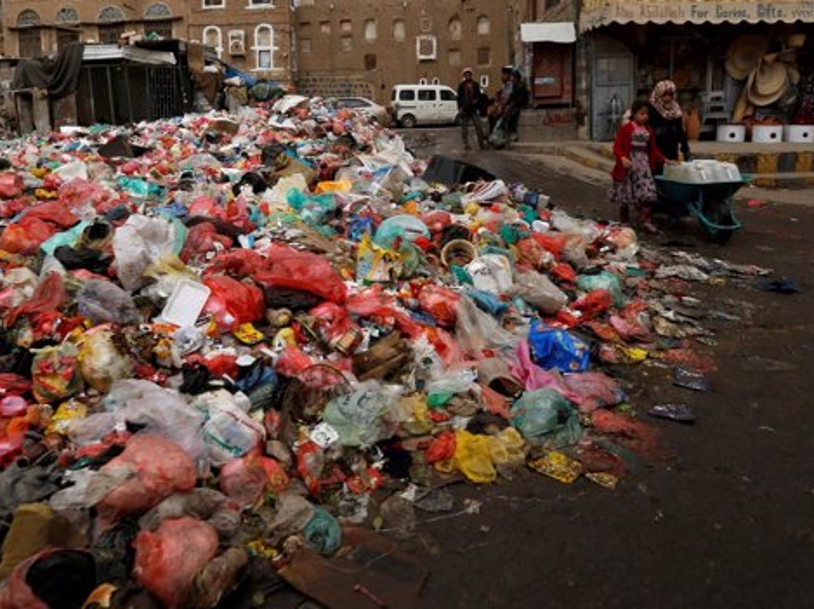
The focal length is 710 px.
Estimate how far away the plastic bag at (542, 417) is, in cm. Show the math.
Edge pixels: (510, 419), (580, 419)
True size ≈ 31.7 cm
Size in the image = 580 − 510 = 70 px
Depth = focal length × true size / size in the image = 710 × 31.7 / 70 = 321.5 cm
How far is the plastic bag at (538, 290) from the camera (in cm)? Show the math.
Edge pixels: (516, 273), (561, 310)
True size ≈ 38.9 cm
Size in the image = √((561 − 516)² + (310 − 273)²) = 58 px
Depth = focal length × true size / size in the image = 710 × 38.9 / 58 = 476.2 cm
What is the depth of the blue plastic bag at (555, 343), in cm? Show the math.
Edge pixels: (527, 341), (591, 360)
True size ≈ 37.2 cm
Size in the image = √((591 − 527)² + (360 − 341)²) = 67 px
Depth = focal length × true size / size in the image = 710 × 37.2 / 67 = 394.2 cm
